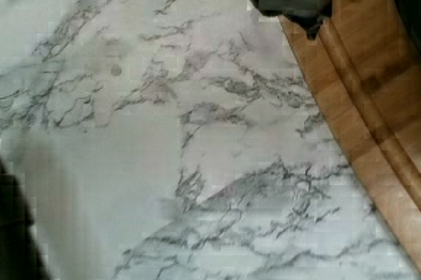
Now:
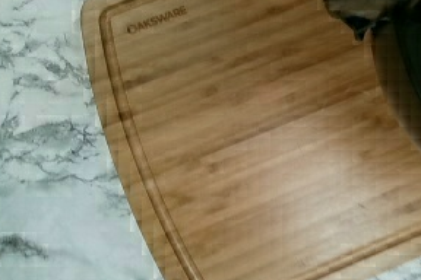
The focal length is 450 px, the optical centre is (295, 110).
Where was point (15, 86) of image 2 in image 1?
[185, 127]
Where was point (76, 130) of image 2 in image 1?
[294, 176]
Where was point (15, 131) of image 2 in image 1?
[199, 198]
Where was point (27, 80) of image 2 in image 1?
[201, 114]
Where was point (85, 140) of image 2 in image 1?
[312, 190]
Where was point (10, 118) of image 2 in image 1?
[188, 178]
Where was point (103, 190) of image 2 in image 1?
[361, 269]
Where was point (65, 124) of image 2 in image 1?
[274, 170]
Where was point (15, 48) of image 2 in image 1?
[172, 70]
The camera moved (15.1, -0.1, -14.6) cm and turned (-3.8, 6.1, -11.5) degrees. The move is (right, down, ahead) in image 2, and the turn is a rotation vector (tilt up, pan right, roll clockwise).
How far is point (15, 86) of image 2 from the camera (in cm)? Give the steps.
Match in image 1: (185, 127)
Lens distortion: small
Corrected for the turn = (185, 127) rotated by (3.8, -6.1, 11.5) degrees = (135, 69)
Parallax in x = 135 - 15 = 120 px
Pixels from centre = 135 - 295 = -160 px
Depth = (focal length * move right - pixels from centre * move ahead) / parallax = (450 * 15.1 - (-160) * (-14.6)) / 120 = (6795 - 2336) / 120 = 4459 / 120 = 37.2 cm
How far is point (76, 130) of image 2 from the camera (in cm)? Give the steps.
Match in image 1: (294, 176)
Lens distortion: small
Corrected for the turn = (294, 176) rotated by (3.8, -6.1, 11.5) degrees = (236, 140)
Parallax in x = 236 - 76 = 160 px
Pixels from centre = 236 - 295 = -59 px
Depth = (focal length * move right - pixels from centre * move ahead) / parallax = (450 * 15.1 - (-59) * (-14.6)) / 160 = (6795 - 861.4) / 160 = 5933.6 / 160 = 37.1 cm
